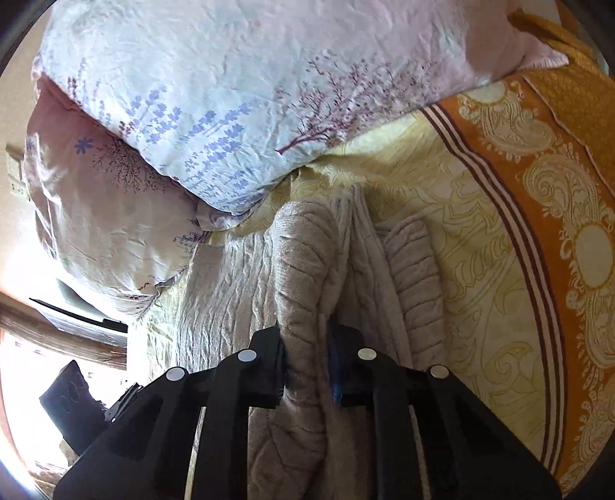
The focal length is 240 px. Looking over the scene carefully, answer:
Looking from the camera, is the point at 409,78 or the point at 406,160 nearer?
the point at 409,78

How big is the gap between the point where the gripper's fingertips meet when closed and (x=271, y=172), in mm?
123

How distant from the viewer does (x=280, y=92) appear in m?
0.12

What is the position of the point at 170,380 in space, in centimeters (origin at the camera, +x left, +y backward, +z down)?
(4.6, -6.2, 4.4)

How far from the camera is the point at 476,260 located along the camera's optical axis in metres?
0.10

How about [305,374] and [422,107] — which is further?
[422,107]

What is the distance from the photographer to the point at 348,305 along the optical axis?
0.11 metres

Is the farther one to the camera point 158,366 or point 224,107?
point 158,366

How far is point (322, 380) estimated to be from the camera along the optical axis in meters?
0.09

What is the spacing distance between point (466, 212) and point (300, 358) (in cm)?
11.2

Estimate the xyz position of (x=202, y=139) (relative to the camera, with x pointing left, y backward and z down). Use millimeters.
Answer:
(80, -155, -85)

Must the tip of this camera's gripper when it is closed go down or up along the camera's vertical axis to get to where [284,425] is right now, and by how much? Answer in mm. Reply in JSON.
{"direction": "down", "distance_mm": 38}

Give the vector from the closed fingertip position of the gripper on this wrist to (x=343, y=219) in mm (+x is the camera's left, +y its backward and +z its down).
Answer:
(-19, -5, -54)

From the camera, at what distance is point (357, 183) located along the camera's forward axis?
0.517ft

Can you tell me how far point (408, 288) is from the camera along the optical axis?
10.7cm

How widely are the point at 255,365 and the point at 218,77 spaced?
0.483 feet

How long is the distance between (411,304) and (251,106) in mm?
145

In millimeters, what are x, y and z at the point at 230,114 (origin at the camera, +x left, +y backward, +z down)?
(51, -132, -89)

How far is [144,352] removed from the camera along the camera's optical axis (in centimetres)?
38.4

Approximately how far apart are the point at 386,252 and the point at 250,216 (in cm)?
17.5

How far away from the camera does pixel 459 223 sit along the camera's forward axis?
0.360 ft

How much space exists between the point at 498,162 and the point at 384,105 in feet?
0.27

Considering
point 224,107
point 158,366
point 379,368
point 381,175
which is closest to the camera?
point 379,368

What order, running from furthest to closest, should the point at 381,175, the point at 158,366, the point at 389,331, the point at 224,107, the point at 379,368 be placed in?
1. the point at 158,366
2. the point at 381,175
3. the point at 224,107
4. the point at 389,331
5. the point at 379,368

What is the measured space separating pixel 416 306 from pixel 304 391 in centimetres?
6.4

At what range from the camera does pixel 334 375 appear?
73 millimetres

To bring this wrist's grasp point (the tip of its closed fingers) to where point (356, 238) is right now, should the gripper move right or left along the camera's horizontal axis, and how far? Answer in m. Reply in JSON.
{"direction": "right", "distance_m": 0.026}
